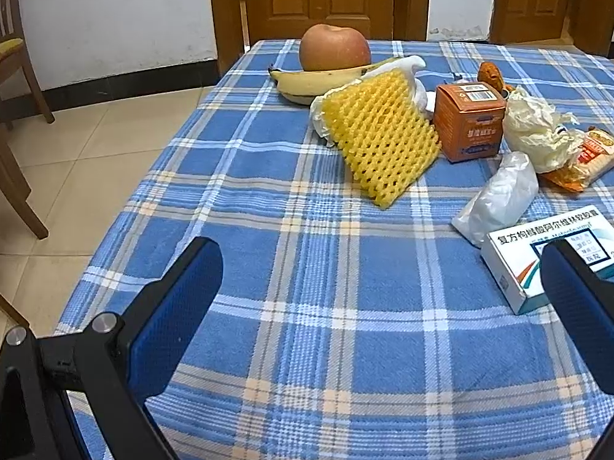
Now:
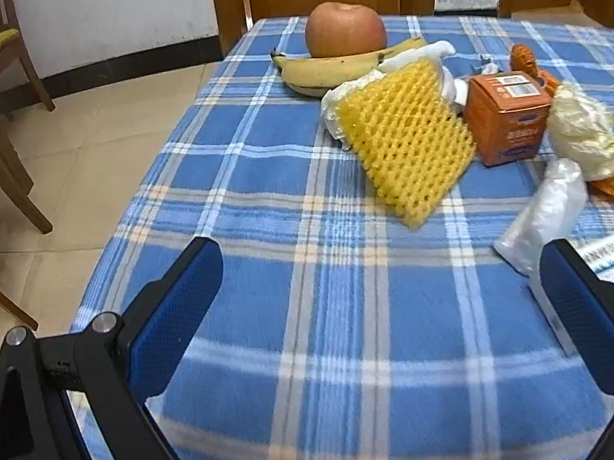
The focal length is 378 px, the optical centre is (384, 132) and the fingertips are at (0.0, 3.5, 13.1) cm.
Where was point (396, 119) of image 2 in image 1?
[371, 116]
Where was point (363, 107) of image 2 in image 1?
[342, 103]
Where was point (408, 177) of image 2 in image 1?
[379, 164]
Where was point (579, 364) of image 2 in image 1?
[527, 322]
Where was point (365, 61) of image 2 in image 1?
[350, 74]
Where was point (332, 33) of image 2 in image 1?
[322, 51]
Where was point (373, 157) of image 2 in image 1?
[350, 145]
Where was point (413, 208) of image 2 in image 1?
[383, 190]
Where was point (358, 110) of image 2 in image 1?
[338, 105]
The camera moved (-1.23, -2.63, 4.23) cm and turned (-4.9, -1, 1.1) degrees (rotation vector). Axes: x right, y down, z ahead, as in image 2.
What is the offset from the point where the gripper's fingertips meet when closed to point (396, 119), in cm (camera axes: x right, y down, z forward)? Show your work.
In image 1: (371, 116)
Lens distortion: small
With the camera's turn undone = (371, 116) rotated by (4.9, 1, -1.1) degrees = (377, 84)
Parallax in y = 84 − 119 = -35 px
Pixels from centre = 84 − 132 = -48 px
Depth = (focal length × move down − pixels from centre × move ahead) ÷ parallax = (378 × (-2.63) − (-48) × 4.23) ÷ (-35) = (-994.14 − (-203.04)) ÷ (-35) = -791.1 ÷ (-35) = 22.6 cm
Right of the camera = (x − centre x) × depth ÷ focal length = (396 − 384) × 22.6 ÷ 378 = 0.7 cm
Down from the camera = (y − centre y) × depth ÷ focal length = (119 − 132) × 22.6 ÷ 378 = -0.8 cm
Offset = (right, down, depth) − fingertips = (0.7, -0.8, 22.6) − (0.0, 3.5, 13.1) = (0.7, -4.3, 9.5) cm
Would closing now pinch that exact spot? no
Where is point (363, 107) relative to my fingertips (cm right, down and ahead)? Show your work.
In image 1: (342, 103)
Lens distortion: small
With the camera's turn undone = (342, 103) rotated by (4.9, 1, -1.1) degrees = (347, 71)
Parallax in y = 71 − 107 = -36 px
Pixels from centre = 71 − 132 = -61 px
Depth = (focal length × move down − pixels from centre × move ahead) ÷ parallax = (378 × (-2.63) − (-61) × 4.23) ÷ (-36) = (-994.14 − (-258.03)) ÷ (-36) = -736.11 ÷ (-36) = 20.4 cm
Right of the camera = (x − centre x) × depth ÷ focal length = (363 − 384) × 20.4 ÷ 378 = -1.1 cm
Down from the camera = (y − centre y) × depth ÷ focal length = (107 − 132) × 20.4 ÷ 378 = -1.3 cm
Offset = (right, down, depth) − fingertips = (-1.1, -1.3, 20.4) − (0.0, 3.5, 13.1) = (-1.1, -4.8, 7.3) cm
Would closing now pinch that exact spot? no
